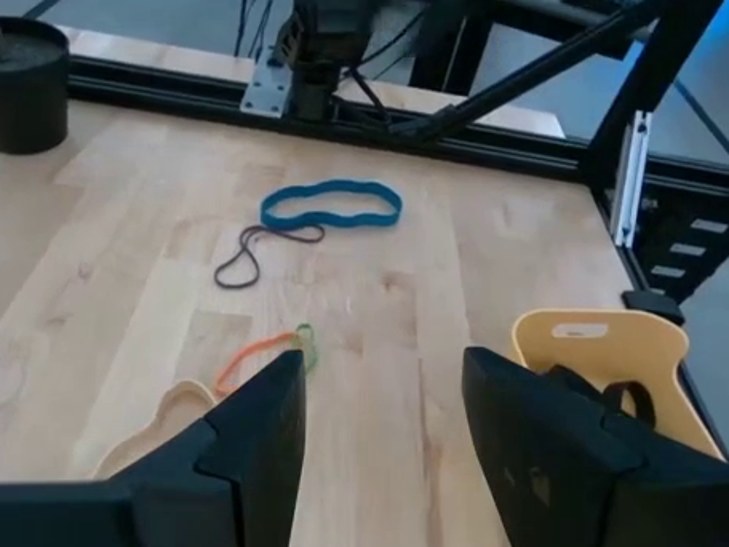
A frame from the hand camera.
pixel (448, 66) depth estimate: 112.1 cm
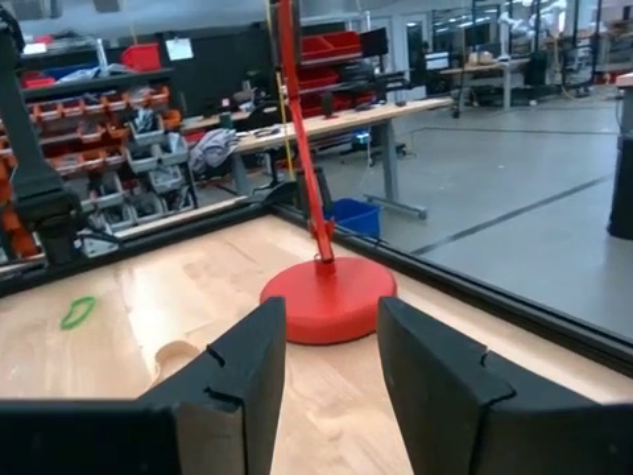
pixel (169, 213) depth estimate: 225.3 cm
